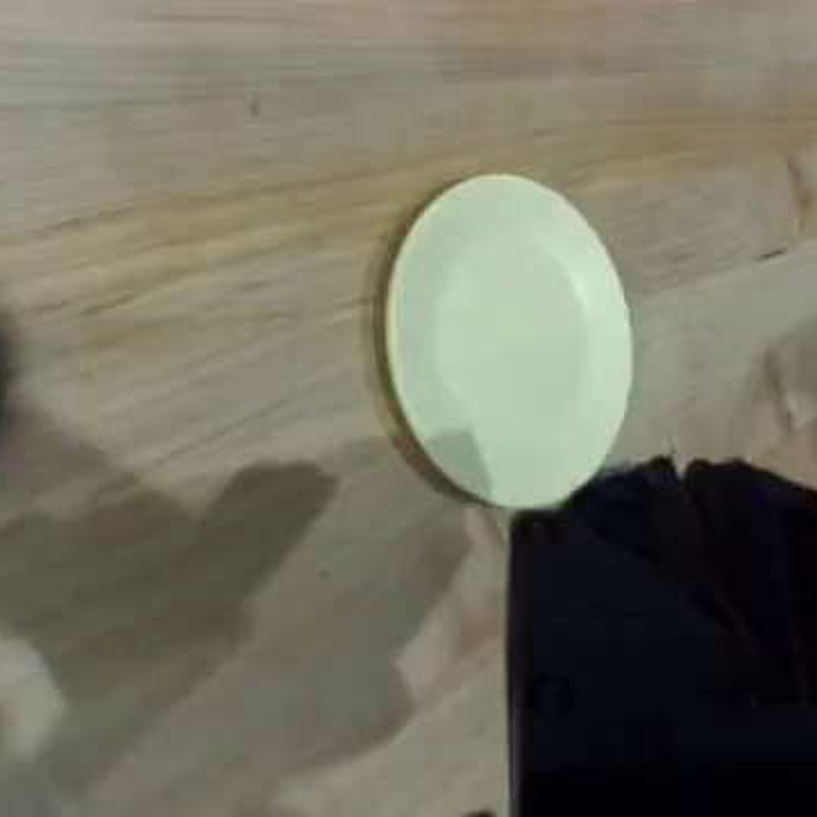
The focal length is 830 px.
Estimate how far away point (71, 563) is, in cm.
19.5
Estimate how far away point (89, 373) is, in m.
0.200
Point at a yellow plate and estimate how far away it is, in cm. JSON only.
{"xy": [509, 341], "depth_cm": 29.2}
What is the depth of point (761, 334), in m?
0.408
